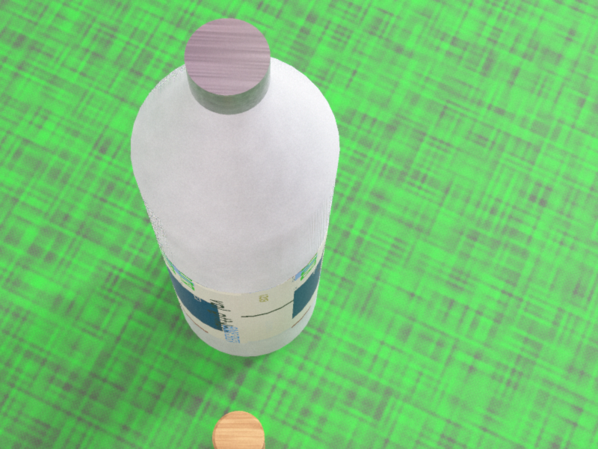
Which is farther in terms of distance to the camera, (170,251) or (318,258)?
(318,258)

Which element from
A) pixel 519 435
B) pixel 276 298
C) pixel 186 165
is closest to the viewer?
pixel 186 165

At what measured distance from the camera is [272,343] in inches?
24.15

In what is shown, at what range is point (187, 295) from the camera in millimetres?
534

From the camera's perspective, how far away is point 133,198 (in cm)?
66.6

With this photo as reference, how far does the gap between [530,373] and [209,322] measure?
210 millimetres

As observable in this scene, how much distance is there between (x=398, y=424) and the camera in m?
0.624

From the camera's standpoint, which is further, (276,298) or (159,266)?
(159,266)

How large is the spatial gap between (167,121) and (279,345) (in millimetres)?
262

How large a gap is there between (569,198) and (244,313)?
0.261 m

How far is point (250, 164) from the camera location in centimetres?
38.7

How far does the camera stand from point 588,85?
70.1 centimetres

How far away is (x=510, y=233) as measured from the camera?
665 millimetres

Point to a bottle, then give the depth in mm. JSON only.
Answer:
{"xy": [238, 187], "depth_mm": 394}

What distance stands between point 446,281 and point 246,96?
331 mm

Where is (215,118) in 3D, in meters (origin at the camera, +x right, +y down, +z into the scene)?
(-0.030, -0.038, 0.368)

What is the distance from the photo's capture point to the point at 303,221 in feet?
1.376

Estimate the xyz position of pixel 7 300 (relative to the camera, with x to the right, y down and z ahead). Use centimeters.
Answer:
(-18.4, 4.8, 64.3)
